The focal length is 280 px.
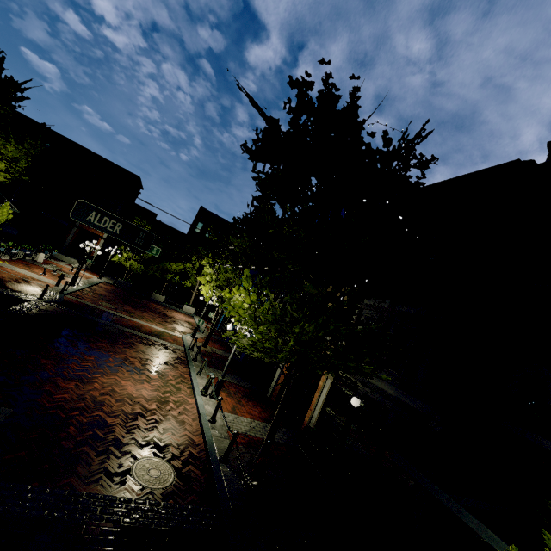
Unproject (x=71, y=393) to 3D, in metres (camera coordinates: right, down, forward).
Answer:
(-5.89, 3.39, 7.94)

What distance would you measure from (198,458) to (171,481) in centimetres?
130

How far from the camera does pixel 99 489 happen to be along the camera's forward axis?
536cm

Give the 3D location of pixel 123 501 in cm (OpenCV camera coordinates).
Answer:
(-293, 436, 532)

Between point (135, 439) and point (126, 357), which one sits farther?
point (126, 357)

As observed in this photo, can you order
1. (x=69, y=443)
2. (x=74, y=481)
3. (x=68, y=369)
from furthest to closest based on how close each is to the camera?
(x=68, y=369), (x=69, y=443), (x=74, y=481)

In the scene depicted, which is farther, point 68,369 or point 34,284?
point 34,284

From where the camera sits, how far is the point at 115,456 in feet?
20.8

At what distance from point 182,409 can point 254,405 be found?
4.08 meters

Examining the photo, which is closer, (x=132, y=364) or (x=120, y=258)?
(x=132, y=364)

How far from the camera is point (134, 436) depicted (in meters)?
7.29

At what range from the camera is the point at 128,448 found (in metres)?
6.79

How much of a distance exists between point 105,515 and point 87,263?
19948 millimetres

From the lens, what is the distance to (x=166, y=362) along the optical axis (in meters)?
13.6

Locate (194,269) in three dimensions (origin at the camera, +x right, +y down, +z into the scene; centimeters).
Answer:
(-925, -64, 3131)

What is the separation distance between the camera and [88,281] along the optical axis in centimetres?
2452

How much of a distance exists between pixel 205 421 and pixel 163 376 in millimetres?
3538

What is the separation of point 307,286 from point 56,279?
2192 cm

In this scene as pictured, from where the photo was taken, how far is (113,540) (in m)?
4.56

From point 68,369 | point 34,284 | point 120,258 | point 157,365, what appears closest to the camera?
point 68,369

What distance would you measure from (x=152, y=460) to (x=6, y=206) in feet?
52.5

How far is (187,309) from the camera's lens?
104ft

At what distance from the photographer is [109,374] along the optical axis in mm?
10016
